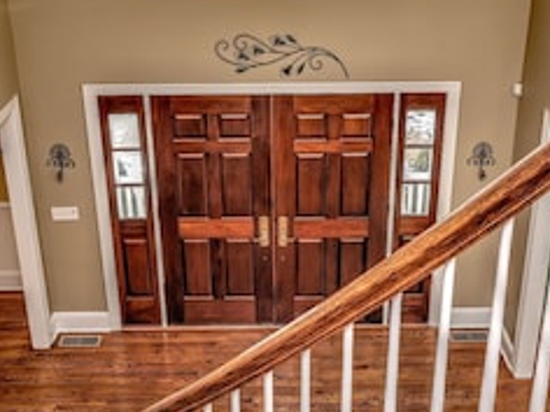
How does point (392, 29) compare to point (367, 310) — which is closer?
point (367, 310)

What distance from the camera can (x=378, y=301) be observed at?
136 cm

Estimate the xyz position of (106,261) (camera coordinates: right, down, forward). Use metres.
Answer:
(-1.22, 0.38, 5.93)

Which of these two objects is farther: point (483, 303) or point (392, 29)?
point (483, 303)

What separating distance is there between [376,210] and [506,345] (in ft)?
4.11

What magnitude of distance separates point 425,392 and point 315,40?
7.63 ft

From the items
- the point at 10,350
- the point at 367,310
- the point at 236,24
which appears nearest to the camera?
the point at 367,310

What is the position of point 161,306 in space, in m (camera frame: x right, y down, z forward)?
(-0.84, 0.72, 6.15)

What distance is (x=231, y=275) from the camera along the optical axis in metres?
6.09

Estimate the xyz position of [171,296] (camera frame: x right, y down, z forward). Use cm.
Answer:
(-77, 65, 614)

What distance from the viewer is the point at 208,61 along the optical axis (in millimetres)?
5166

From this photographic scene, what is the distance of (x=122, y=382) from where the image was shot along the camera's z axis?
5.73 meters

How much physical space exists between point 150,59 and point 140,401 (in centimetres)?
226

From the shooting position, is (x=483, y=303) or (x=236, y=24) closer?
(x=236, y=24)

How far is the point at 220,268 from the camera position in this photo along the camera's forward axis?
6.05m

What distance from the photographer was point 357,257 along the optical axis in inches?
236

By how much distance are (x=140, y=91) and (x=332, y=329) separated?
160 inches

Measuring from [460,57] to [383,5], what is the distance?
2.07ft

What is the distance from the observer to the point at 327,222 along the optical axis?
5.85 meters

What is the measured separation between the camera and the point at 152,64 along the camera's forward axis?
5157 mm

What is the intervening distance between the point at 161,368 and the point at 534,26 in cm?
343

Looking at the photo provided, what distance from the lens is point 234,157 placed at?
220 inches

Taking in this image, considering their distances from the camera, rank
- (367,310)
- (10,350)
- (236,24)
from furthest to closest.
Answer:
1. (10,350)
2. (236,24)
3. (367,310)
